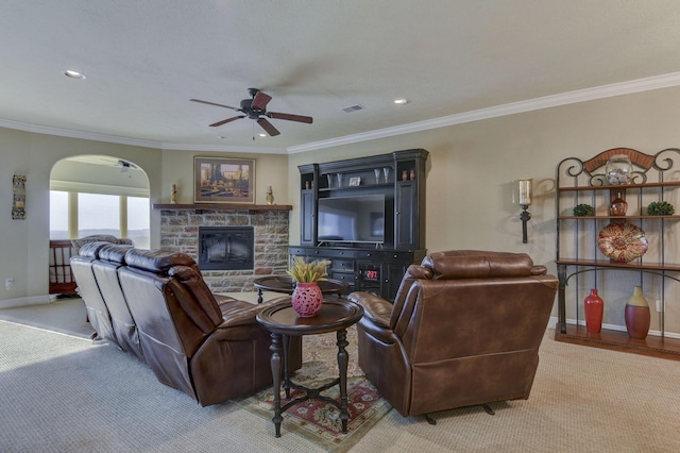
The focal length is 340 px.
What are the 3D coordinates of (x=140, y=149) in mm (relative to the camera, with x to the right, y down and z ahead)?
(-3526, -1363, 5957)

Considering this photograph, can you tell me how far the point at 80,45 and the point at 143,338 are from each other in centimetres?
245

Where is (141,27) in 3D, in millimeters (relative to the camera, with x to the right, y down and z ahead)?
(-1488, -1496, 2527)

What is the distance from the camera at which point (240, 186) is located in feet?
20.9

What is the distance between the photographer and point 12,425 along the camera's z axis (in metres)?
2.03

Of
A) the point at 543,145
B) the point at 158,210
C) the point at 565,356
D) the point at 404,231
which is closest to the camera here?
the point at 565,356

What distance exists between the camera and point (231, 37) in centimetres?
268

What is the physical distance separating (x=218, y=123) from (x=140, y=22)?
55.3 inches

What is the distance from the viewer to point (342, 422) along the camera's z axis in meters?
1.95

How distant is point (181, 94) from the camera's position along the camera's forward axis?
382 centimetres

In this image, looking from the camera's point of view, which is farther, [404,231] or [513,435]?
[404,231]

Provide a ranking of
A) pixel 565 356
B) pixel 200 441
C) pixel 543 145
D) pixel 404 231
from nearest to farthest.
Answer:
pixel 200 441 → pixel 565 356 → pixel 543 145 → pixel 404 231

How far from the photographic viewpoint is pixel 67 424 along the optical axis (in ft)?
6.69

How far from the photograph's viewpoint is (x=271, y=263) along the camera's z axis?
20.9ft

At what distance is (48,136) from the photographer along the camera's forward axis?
519 cm

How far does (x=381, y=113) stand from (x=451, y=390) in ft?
11.5

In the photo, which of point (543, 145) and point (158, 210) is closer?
point (543, 145)

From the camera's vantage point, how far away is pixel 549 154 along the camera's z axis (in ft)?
13.0

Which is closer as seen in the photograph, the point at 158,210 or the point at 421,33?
the point at 421,33

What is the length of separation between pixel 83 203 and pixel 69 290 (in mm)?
2680

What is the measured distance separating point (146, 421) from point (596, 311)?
4.09 meters

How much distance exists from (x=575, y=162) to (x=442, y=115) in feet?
5.46

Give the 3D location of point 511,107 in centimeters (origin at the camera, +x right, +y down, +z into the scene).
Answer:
(211, -146, 414)
